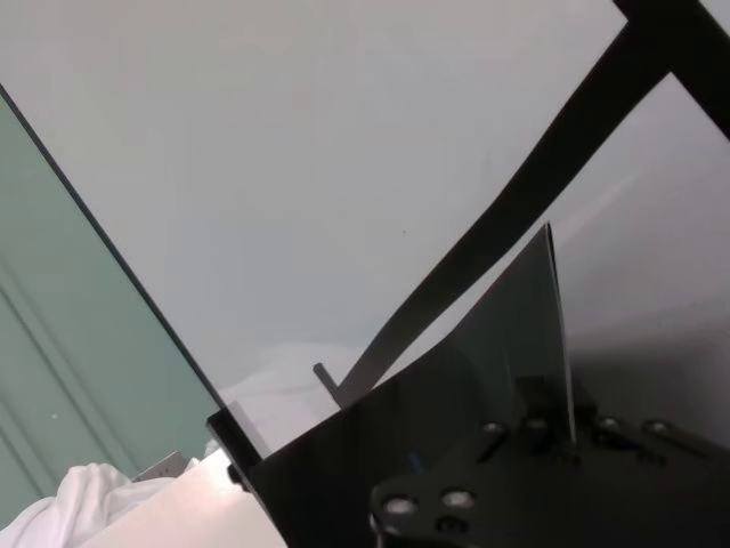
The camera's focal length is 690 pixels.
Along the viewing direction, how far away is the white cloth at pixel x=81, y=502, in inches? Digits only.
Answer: 49.8
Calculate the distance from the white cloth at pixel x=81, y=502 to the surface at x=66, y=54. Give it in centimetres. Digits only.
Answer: 99.0
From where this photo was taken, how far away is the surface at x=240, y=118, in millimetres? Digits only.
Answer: 372
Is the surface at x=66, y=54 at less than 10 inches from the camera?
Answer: no
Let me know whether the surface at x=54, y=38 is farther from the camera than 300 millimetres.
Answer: yes
